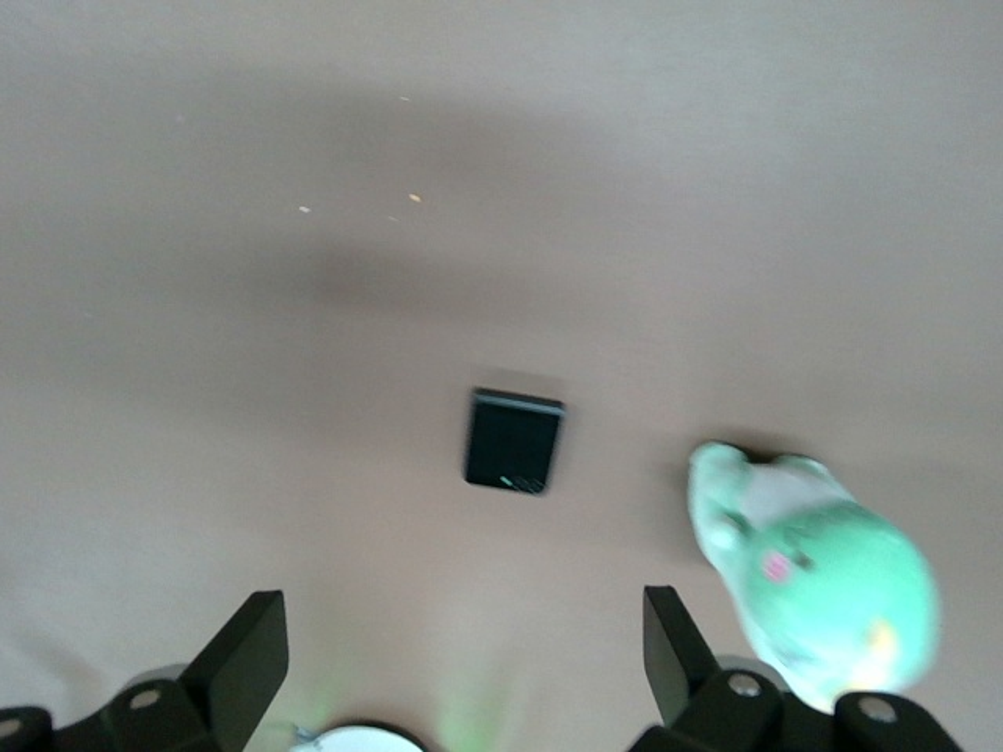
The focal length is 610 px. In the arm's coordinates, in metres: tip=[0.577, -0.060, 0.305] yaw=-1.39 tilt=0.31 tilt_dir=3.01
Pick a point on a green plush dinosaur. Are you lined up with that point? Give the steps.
Green plush dinosaur: pixel (831, 586)
Spot straight below the gripper: (527, 292)
Error right in the image ≈ 0.175 m
Error up in the image ≈ -0.116 m
Image right, in the arm's axes = (cos(yaw), sin(yaw)) = (cos(-1.39), sin(-1.39)) = (0.180, -0.984)
Image up, in the arm's axes = (-sin(yaw), cos(yaw)) = (0.984, 0.180)
Move = error right × image right + error up × image up = 0.175 × (0.180, -0.984) + (-0.116) × (0.984, 0.180) = (-0.083, -0.193) m
Goal = tip + move = (0.577, -0.060) + (-0.083, -0.193) = (0.494, -0.253) m
Distance to move = √((-0.083)² + (-0.193)²) = 0.210 m
Lined up (within 0.02 m)? 0.210 ≥ 0.02, so no
